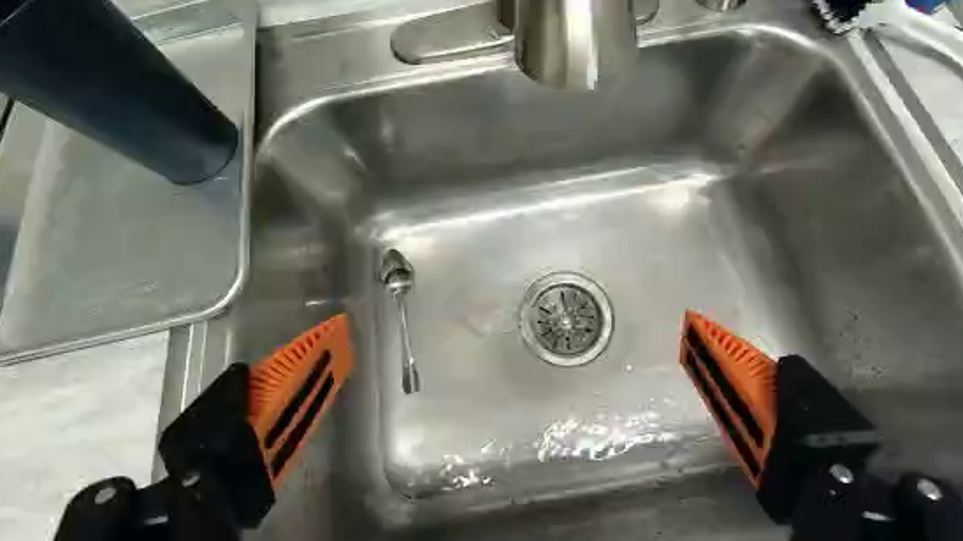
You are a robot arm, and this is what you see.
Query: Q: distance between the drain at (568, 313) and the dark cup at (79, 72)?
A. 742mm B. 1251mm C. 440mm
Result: C. 440mm
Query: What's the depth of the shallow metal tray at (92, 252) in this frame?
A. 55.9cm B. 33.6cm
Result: B. 33.6cm
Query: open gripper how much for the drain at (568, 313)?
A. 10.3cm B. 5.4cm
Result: A. 10.3cm
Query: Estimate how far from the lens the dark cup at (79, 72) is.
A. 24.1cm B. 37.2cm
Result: A. 24.1cm
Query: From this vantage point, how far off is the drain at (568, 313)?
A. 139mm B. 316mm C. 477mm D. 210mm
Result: C. 477mm
